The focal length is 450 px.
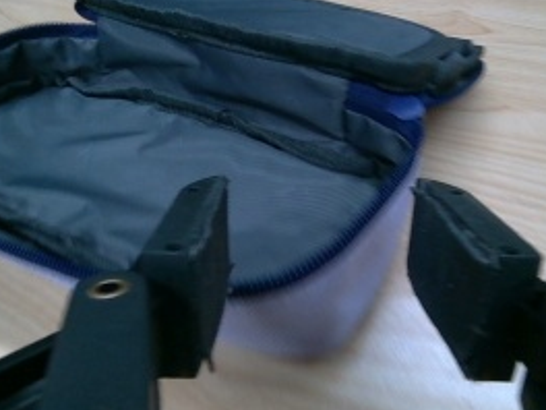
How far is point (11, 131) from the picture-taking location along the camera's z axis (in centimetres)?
23.0

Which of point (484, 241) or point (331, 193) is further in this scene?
point (331, 193)

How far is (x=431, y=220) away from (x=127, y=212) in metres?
0.141

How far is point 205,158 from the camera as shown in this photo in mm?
210

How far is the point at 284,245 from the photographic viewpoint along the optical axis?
176 mm

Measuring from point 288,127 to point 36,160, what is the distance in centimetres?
12.2

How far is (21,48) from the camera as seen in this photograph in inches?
9.45

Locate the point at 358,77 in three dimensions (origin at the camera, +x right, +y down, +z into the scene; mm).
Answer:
(34, -50, 176)

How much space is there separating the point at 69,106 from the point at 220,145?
9.1cm

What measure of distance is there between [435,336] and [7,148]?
0.697ft

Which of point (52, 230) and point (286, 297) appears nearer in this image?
point (286, 297)

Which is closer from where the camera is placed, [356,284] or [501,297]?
[501,297]

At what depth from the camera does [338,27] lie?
198 millimetres

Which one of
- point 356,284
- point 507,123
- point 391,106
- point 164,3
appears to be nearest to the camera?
point 356,284

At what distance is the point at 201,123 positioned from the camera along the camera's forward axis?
8.83 inches

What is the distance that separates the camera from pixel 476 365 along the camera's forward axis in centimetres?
7.8

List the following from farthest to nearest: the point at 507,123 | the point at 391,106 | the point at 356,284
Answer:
1. the point at 507,123
2. the point at 391,106
3. the point at 356,284

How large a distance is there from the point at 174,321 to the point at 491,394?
0.357 ft

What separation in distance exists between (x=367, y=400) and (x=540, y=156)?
0.417 feet

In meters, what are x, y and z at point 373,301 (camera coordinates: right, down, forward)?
(0.036, 0.034, 0.159)

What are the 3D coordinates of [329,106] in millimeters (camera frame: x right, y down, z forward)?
(24, -41, 188)

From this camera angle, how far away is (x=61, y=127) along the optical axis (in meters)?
0.231

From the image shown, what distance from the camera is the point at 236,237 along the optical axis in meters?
0.181
